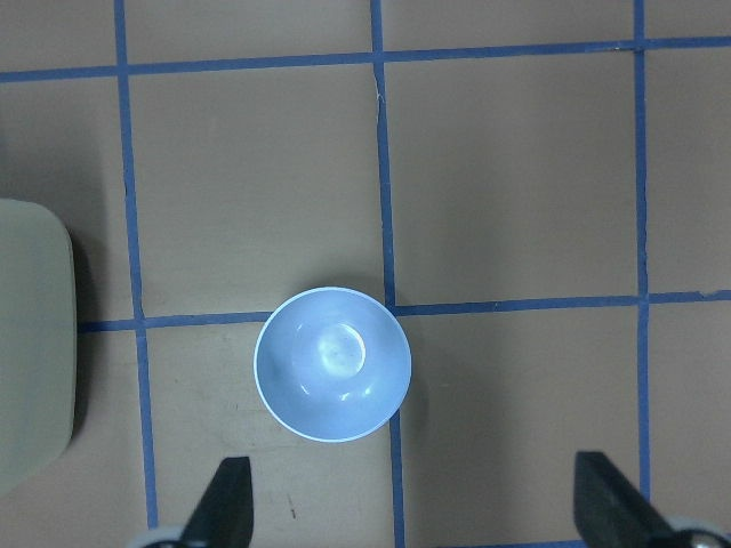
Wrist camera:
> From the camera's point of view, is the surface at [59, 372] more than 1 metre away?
No
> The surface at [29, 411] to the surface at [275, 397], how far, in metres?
Looks like 0.201 metres.
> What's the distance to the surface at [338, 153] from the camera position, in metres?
0.503 metres from the camera.
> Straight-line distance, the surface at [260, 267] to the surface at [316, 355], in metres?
Estimated: 0.101 metres.
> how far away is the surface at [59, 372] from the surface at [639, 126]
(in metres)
My estimate is 0.580 metres.
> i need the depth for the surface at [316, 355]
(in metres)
About 0.511 metres.
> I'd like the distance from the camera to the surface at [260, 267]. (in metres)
Roughly 0.511 metres.
